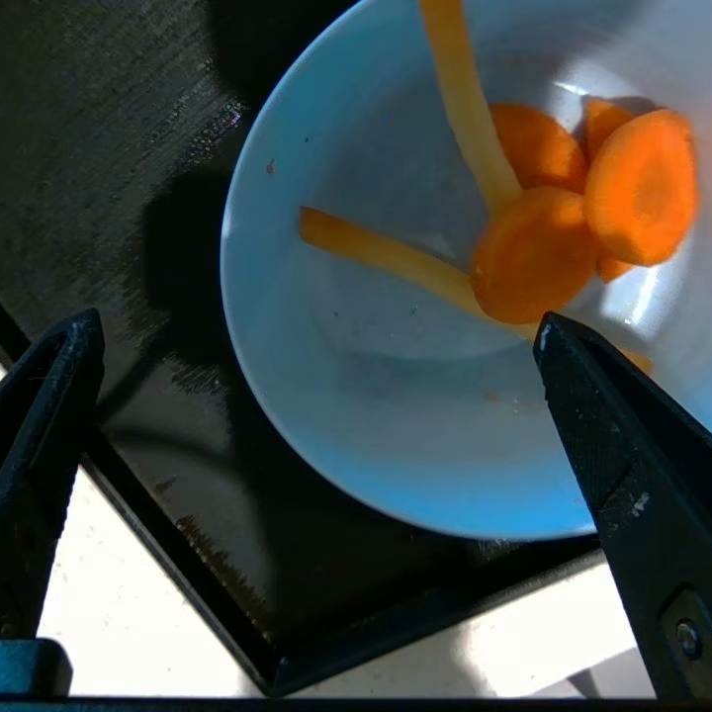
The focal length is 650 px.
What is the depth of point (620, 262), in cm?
14.4
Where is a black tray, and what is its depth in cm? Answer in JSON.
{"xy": [9, 167], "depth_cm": 17.6}
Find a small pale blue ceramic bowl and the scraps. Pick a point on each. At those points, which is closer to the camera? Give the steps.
Small pale blue ceramic bowl: pixel (425, 435), depth ~ 17.1 cm
Scraps: pixel (543, 218), depth ~ 13.6 cm
Depths: 13.6 < 17.1
Answer: scraps
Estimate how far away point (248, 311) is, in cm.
14.1
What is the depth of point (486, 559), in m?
0.192
